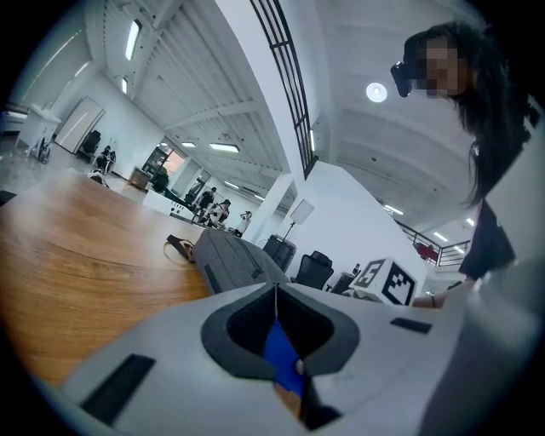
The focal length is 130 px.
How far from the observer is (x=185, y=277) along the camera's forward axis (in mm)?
299

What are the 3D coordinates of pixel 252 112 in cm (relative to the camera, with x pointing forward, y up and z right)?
(190.8, 190.2, -39.6)

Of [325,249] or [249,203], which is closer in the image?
[325,249]

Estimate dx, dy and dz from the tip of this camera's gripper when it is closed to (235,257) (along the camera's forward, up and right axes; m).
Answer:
(0.203, -0.046, -0.108)

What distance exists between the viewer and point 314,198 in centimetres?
341.6

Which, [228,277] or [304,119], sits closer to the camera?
[228,277]

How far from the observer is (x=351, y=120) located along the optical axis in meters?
3.617

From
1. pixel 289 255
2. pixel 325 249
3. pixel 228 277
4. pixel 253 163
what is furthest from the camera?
pixel 253 163

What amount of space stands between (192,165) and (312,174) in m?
5.129

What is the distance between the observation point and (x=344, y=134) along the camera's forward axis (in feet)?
14.269

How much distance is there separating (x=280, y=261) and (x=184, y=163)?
19.207 ft

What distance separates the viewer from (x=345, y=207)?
3.126m

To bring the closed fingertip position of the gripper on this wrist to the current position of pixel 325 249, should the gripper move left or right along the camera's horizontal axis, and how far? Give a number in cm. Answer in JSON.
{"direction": "right", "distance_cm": 120.8}

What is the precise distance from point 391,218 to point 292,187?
2.807m

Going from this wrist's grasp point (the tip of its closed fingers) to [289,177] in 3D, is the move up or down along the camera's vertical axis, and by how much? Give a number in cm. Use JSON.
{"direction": "up", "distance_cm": 98.9}

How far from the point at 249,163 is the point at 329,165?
8.268 ft

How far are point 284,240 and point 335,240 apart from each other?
132.7 cm

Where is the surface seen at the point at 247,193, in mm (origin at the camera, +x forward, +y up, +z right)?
(5546, 1108, -1201)

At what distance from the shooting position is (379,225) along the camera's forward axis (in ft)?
9.052

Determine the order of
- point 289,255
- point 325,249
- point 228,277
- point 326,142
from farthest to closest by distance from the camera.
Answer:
1. point 326,142
2. point 325,249
3. point 289,255
4. point 228,277

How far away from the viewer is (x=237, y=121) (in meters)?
2.290

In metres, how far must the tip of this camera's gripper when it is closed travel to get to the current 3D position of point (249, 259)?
0.242

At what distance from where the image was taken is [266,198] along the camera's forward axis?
8.888 ft

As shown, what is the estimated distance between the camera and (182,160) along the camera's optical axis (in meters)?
4.967

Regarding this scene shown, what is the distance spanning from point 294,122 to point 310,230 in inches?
98.32

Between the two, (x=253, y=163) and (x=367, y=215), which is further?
(x=253, y=163)

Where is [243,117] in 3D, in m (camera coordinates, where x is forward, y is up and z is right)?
(2.118, 1.988, -0.603)
